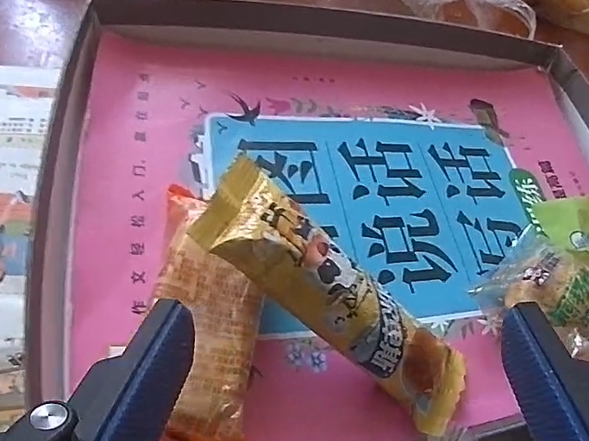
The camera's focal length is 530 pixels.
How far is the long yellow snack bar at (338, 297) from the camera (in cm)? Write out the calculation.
Physical size ~ 2.6 cm
Edges: (311, 329), (362, 269)
Size in pixels = sqrt((362 - 311)**2 + (329 - 269)**2) = 79 px
Distance = focal length * physical size / size in pixels = 530 * 2.6 / 79 = 17.4 cm
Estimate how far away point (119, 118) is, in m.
0.227
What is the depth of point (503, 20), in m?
0.366
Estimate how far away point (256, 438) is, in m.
0.162
